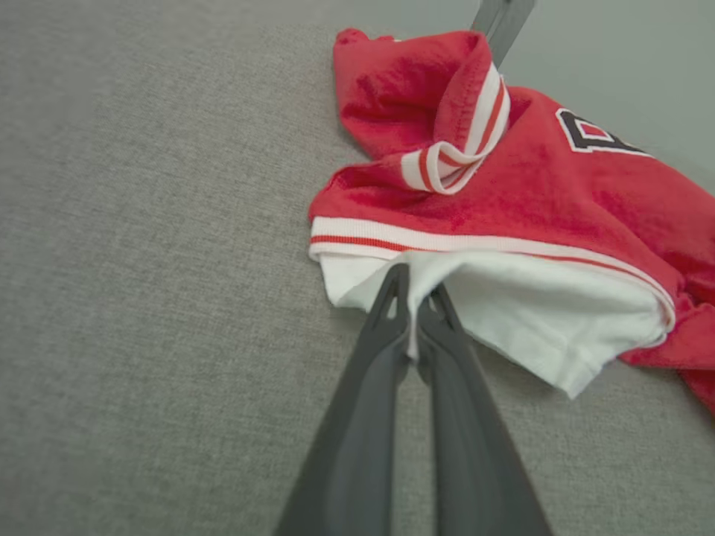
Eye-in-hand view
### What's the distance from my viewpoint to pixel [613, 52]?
Along the camera's viewing axis, pixel [613, 52] is 55.5 cm out.

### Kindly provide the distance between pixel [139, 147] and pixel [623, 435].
Going straight from pixel [139, 147] to pixel [623, 435] covers 23.8 cm.

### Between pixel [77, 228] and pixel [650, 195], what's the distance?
The real-world distance between pixel [77, 228] and pixel [650, 195] is approximately 25.2 cm.

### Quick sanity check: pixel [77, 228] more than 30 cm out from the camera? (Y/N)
N.

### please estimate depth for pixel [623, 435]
Pixel [623, 435] is at a depth of 14.2 cm.

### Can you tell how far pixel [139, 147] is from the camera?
Looking through the camera, pixel [139, 147] is about 15.7 cm away.

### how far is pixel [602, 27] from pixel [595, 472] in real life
The direct distance between pixel [595, 472] and pixel [602, 27] works out to 69.9 cm.

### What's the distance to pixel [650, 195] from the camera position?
Relative to the camera, pixel [650, 195] sits at a depth of 16.8 cm.

